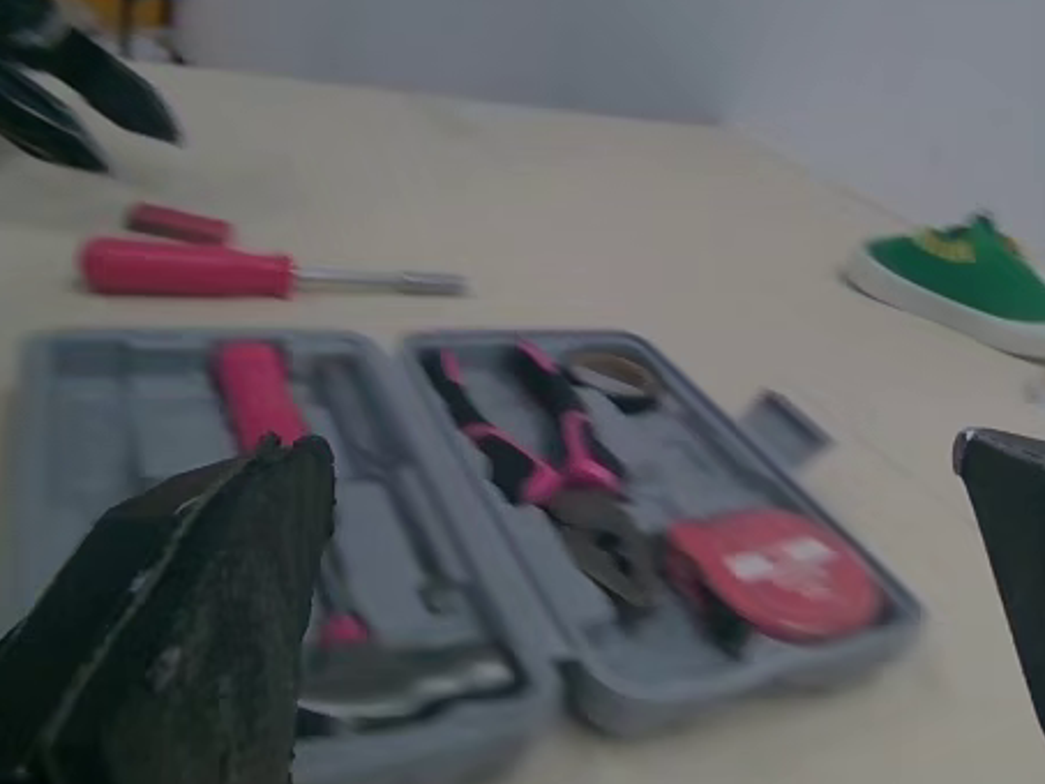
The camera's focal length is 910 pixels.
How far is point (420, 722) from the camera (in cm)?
20.7
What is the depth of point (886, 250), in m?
0.63
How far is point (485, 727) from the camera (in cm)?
20.6
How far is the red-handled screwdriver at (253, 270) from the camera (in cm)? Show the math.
Actual span ~ 17.3 cm
Edge pixels: (79, 265), (462, 276)
Span in the image = sqrt((462 - 79)**2 + (276 - 265)**2) = 383 px
Distance = focal length * actual span / span in the image = 910 * 17.3 / 383 = 41.1 cm
